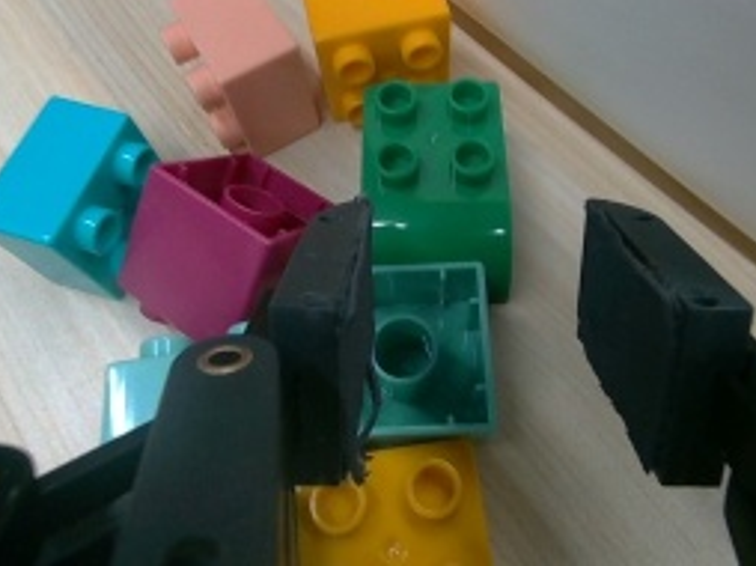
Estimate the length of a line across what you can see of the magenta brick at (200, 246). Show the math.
True size ≈ 4.2 cm
Edges: (153, 316), (260, 159)
Apparent size = √((260 − 153)² + (316 − 159)²) = 190 px
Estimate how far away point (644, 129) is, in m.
0.14
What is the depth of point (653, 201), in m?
0.16
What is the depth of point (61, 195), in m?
0.13
